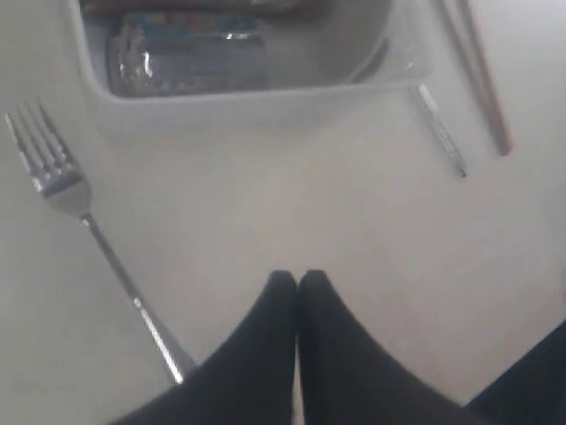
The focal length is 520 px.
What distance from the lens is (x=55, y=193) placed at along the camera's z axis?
0.317 meters

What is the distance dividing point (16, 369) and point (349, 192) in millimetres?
244

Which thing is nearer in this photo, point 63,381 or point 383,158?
point 63,381

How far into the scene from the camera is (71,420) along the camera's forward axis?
1.002 ft

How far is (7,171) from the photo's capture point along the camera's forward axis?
0.312m

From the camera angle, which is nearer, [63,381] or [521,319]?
[63,381]

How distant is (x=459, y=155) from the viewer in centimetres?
45.0

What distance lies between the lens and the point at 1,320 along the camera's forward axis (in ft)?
0.982

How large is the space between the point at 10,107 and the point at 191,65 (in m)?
0.110

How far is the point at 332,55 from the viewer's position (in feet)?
1.361

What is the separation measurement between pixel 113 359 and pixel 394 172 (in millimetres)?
247

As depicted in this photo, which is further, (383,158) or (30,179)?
(383,158)

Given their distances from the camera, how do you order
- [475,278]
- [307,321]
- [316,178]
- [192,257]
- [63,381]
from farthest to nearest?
1. [475,278]
2. [316,178]
3. [192,257]
4. [63,381]
5. [307,321]

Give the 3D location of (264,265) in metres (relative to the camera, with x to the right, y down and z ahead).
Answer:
(-0.013, 0.036, 0.363)

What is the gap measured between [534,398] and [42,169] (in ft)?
1.362

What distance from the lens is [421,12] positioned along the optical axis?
46.2 cm

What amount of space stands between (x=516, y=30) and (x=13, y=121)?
459 millimetres

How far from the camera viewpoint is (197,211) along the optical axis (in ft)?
1.151

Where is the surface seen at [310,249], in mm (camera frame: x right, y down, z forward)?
(20, 27, 378)

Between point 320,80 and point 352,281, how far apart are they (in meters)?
0.158

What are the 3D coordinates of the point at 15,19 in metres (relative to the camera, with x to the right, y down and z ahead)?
(-0.167, -0.121, 0.326)

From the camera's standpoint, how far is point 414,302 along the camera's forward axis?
40.8 centimetres

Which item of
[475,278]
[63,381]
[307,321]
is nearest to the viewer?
[307,321]
